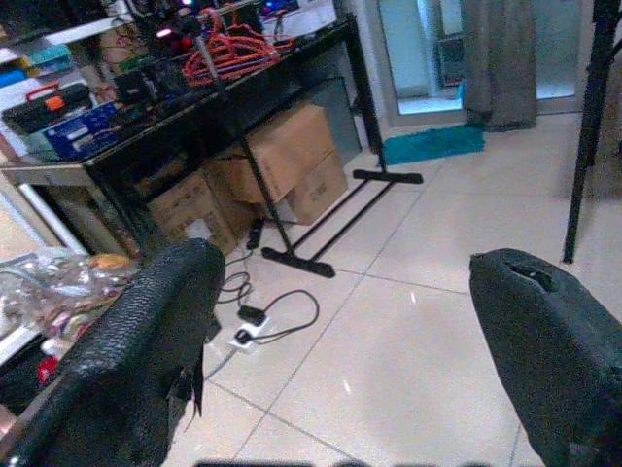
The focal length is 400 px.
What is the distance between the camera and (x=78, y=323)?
101.2 centimetres

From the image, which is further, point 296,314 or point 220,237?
point 220,237

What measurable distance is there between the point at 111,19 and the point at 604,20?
4.976ft

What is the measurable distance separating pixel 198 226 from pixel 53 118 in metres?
0.577

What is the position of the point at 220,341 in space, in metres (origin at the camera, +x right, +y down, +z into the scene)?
(-0.300, 0.349, 1.266)

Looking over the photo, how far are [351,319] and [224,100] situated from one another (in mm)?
748

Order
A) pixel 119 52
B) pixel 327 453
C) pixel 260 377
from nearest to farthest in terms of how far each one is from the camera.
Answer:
pixel 327 453 → pixel 260 377 → pixel 119 52

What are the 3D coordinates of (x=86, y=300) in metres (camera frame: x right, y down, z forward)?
(-0.590, 0.175, 1.021)

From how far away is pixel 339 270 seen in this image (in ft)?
4.546

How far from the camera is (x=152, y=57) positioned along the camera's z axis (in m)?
1.328

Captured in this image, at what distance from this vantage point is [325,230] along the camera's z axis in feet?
5.310

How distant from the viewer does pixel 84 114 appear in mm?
1197

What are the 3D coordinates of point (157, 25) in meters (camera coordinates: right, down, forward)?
(-0.540, -0.716, 1.364)

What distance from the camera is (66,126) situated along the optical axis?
3.837 ft

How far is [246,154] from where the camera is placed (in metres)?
1.247

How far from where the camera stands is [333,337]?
115.3cm

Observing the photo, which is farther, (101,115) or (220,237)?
(220,237)

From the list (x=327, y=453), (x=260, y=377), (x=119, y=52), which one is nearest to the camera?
(x=327, y=453)

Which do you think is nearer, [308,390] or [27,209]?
[308,390]

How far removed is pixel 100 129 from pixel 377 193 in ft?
3.550

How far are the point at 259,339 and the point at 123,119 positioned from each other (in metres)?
0.769

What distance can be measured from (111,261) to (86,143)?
35.0cm

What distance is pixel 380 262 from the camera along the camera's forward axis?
1.360m
